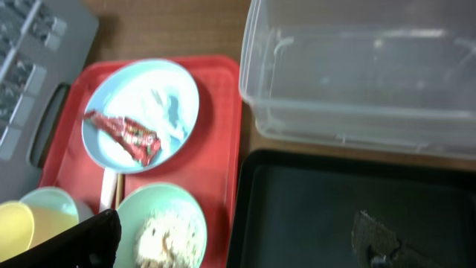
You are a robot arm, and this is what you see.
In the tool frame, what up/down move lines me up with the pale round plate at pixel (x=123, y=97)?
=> down 39 millimeters
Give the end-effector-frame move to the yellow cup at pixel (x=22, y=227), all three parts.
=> left 255 millimeters / down 150 millimeters / forward 140 millimeters
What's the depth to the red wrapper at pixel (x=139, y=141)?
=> around 346 millimeters
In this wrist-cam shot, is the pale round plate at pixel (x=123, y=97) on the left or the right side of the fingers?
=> left
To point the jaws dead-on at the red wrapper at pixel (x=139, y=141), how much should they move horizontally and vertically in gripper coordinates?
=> left 140 millimeters / down 83 millimeters
